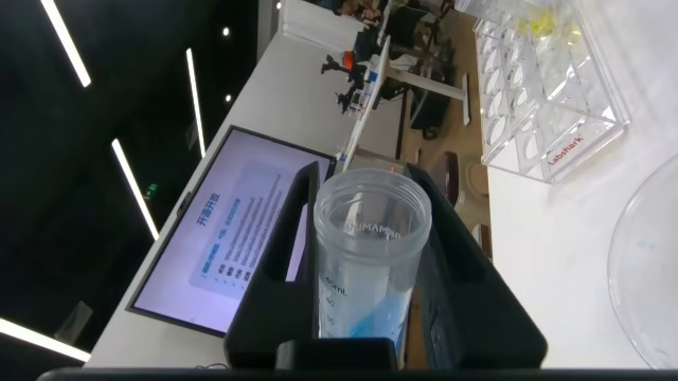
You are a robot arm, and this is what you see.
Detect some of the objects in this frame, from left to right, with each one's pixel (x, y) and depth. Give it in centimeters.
- large display screen: [199, 277]; 266.1 cm
- brown stool: [451, 173]; 125.3 cm
- clear round dish: [492, 60]; 37.6 cm
- clear round dish: [492, 84]; 35.7 cm
- clear round dish: [494, 103]; 33.8 cm
- clear round dish: [496, 129]; 32.1 cm
- white desk: [551, 245]; 29.7 cm
- clear round dish: [643, 253]; 21.7 cm

